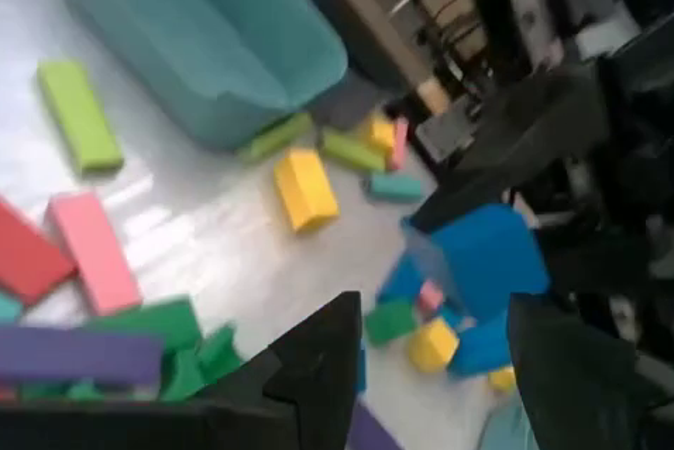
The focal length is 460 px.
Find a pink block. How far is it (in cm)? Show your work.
Position in the image: (75, 210)
Opposite edges: (70, 196), (121, 310)
Size in the image = √((121 - 70)² + (310 - 196)²) = 125 px
Real size ≈ 7.3 cm
Depth = focal length × real size / size in the image = 460 × 7.3 / 125 = 26.9 cm
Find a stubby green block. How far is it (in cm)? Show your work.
Position in the image: (389, 323)
Opposite edges: (382, 304), (397, 337)
Size in the image = √((397 - 382)² + (337 - 304)²) = 36 px
Real size ≈ 3.0 cm
Depth = focal length × real size / size in the image = 460 × 3.0 / 36 = 38.3 cm
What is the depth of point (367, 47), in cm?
50.3
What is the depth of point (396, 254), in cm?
45.5
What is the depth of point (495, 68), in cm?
20.9
